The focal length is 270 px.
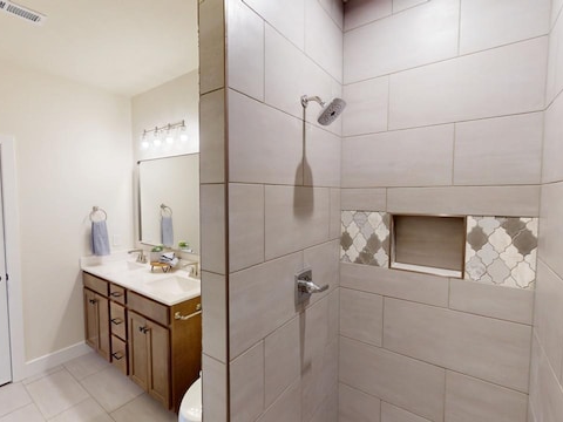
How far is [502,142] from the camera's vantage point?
3.54 feet

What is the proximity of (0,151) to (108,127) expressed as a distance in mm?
869

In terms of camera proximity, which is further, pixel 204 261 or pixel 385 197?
pixel 385 197

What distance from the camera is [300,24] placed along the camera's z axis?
1.07 metres

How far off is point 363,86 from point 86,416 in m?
2.74

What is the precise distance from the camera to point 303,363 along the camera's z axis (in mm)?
1157

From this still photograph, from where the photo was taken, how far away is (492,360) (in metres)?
1.12

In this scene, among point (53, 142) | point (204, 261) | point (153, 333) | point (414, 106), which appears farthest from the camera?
point (53, 142)

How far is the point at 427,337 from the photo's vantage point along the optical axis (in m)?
1.24

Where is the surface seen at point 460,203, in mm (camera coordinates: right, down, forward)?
(726, -31, 1156)

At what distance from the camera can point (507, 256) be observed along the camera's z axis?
1.09 metres

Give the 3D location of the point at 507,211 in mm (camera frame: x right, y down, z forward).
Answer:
(850, 3, 1082)

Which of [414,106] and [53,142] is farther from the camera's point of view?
[53,142]

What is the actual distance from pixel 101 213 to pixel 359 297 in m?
2.54

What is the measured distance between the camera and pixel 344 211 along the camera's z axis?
1.44m

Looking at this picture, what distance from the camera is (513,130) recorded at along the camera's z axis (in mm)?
1063

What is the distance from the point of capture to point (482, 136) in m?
1.11

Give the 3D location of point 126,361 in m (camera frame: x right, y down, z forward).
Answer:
(-1.22, 1.18, 2.05)

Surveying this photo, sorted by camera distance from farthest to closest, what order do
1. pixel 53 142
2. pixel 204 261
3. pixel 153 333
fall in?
pixel 53 142, pixel 153 333, pixel 204 261

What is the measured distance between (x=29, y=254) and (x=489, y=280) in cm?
314

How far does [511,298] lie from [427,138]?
0.70m

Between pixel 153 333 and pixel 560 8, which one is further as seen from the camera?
pixel 153 333

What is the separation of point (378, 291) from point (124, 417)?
1.95 m
